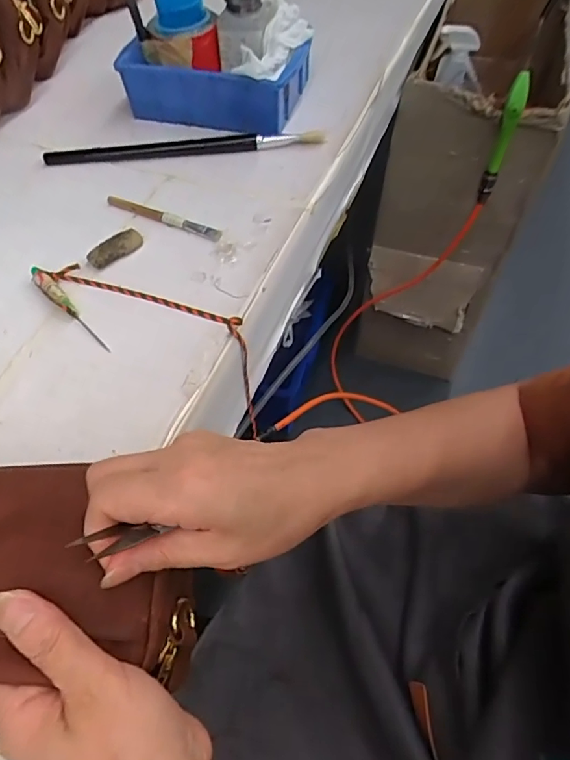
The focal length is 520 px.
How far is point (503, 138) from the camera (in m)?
0.753
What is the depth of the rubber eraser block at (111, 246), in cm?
47.6
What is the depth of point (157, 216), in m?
0.500
